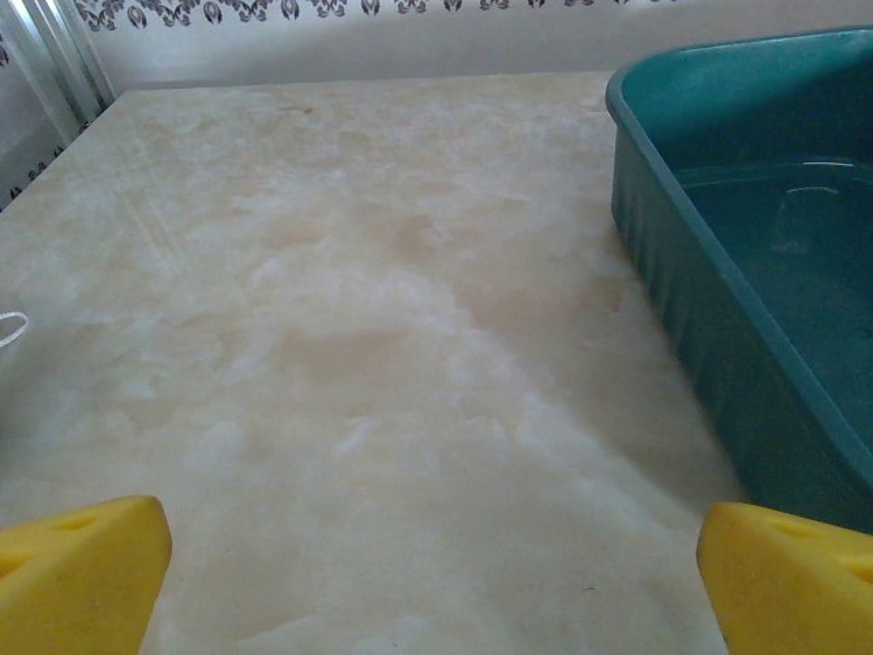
How far away from the fingertips is the dark teal tub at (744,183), in cm?
25.5 centimetres

